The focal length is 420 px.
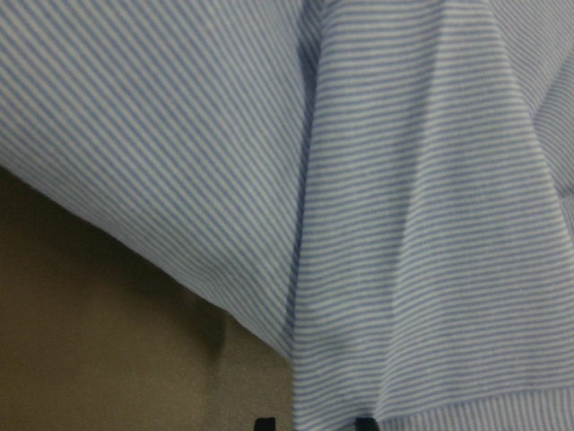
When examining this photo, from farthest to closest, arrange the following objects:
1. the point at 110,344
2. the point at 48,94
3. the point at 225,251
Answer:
the point at 110,344 > the point at 225,251 > the point at 48,94

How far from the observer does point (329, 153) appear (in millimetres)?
136

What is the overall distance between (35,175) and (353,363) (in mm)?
114

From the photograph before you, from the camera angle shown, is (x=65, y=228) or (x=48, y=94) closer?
(x=48, y=94)

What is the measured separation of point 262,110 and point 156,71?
0.033 meters

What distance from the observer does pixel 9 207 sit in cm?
13.8

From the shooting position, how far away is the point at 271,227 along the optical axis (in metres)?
0.133

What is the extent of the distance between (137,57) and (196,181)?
0.036m

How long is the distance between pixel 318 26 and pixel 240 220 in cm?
7.1

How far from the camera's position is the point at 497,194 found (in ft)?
0.492

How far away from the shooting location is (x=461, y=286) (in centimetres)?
15.5

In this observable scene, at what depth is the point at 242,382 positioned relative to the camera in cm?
17.5

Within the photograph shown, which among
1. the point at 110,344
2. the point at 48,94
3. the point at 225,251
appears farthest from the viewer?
the point at 110,344

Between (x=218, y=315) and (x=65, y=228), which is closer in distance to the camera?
(x=65, y=228)

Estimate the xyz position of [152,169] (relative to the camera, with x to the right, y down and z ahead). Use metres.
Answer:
(-0.037, -0.013, 0.115)

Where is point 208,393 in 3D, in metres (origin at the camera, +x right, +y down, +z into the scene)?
(-0.032, 0.072, 0.170)

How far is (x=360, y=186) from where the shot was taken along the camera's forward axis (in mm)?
140

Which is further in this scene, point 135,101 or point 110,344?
point 110,344

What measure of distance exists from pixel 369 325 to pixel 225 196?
0.216ft

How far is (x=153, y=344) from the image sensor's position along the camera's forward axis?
0.525 feet

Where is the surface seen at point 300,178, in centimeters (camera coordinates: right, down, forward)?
(0.4, -1.3, 13.9)

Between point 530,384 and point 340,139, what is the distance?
120 mm

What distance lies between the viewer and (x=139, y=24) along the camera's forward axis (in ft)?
0.351
